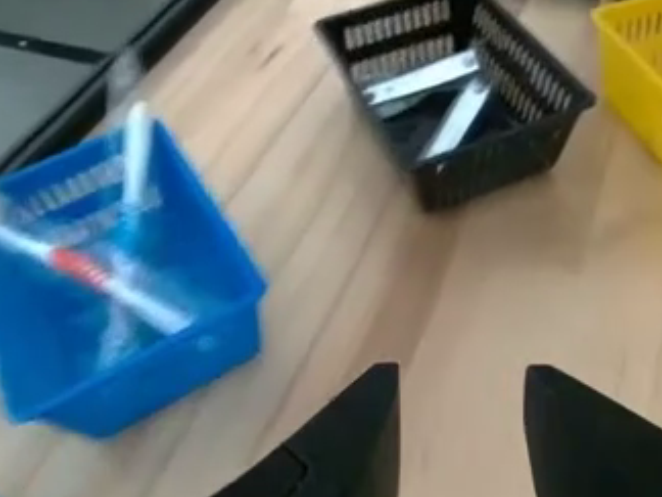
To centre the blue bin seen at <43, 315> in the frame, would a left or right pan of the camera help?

left

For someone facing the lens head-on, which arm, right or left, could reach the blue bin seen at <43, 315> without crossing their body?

right

